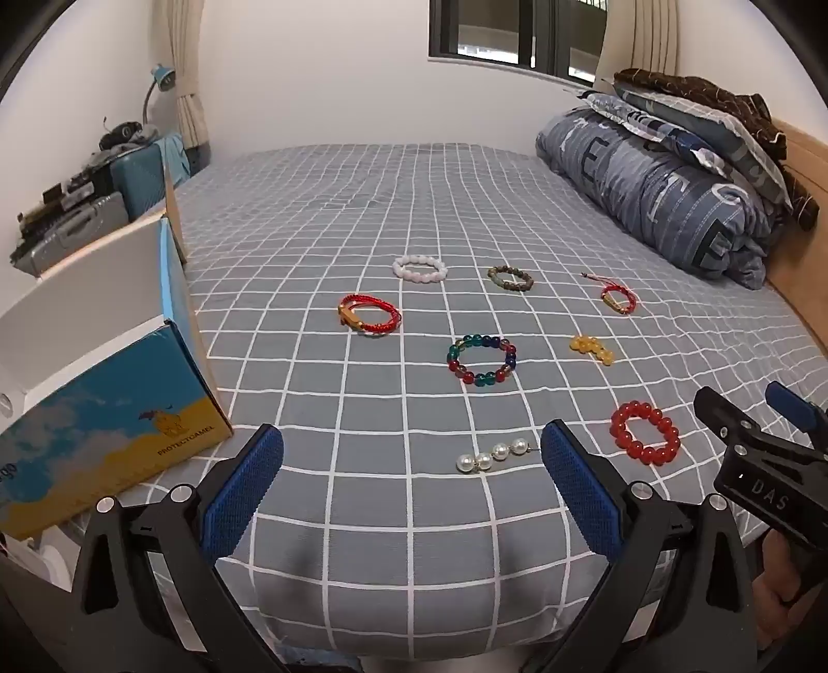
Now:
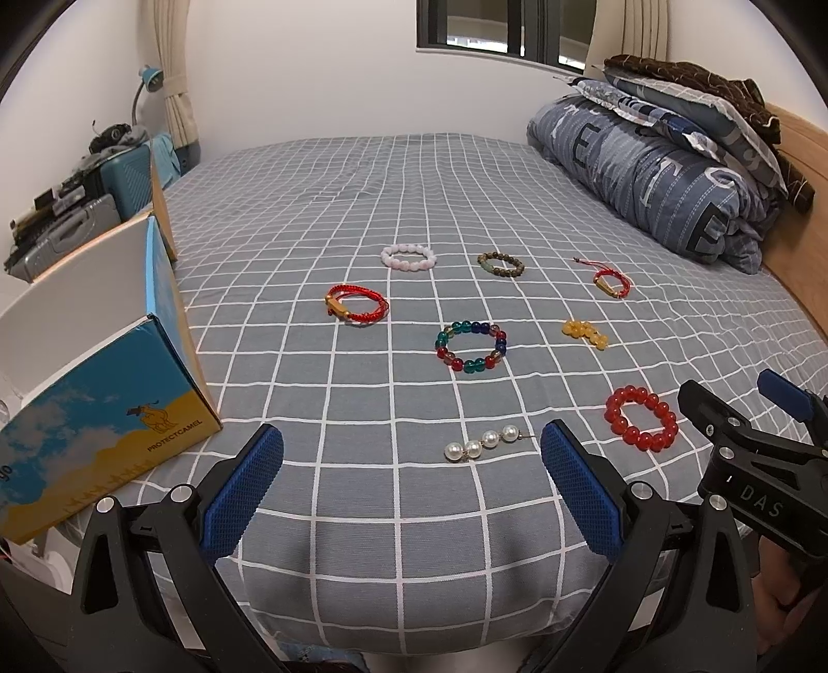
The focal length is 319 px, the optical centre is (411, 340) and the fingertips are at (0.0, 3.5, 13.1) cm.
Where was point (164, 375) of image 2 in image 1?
[179, 381]
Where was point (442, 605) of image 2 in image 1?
[451, 612]
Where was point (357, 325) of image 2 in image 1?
[369, 335]
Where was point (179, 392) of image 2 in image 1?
[193, 397]
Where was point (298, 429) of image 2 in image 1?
[311, 438]
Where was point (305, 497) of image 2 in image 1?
[318, 505]
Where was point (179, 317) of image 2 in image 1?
[191, 321]
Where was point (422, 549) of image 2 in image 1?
[433, 557]
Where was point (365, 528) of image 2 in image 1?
[378, 536]
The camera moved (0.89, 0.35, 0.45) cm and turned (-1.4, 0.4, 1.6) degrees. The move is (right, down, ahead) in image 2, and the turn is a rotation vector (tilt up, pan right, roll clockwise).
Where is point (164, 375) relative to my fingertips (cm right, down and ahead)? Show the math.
Same point in image 1: (179, 381)
Lens distortion: too large to triangulate
Estimated depth ≈ 15.3 cm
Right of the camera ≈ -15.4 cm
Down from the camera ≈ 2.2 cm
From the fingertips = (right, down, depth) - fingertips = (-15.4, 2.2, 15.3) - (0.0, 3.5, 13.1) = (-15.4, -1.3, 2.2) cm
Between the fingers? no
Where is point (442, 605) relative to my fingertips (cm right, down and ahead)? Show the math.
Same point in image 1: (451, 612)
Lens distortion: too large to triangulate
Estimated depth ≈ 12.6 cm
Right of the camera ≈ 1.7 cm
Down from the camera ≈ 14.3 cm
From the fingertips = (right, down, depth) - fingertips = (1.7, 14.3, 12.6) - (0.0, 3.5, 13.1) = (1.7, 10.8, -0.5) cm
Between the fingers? no
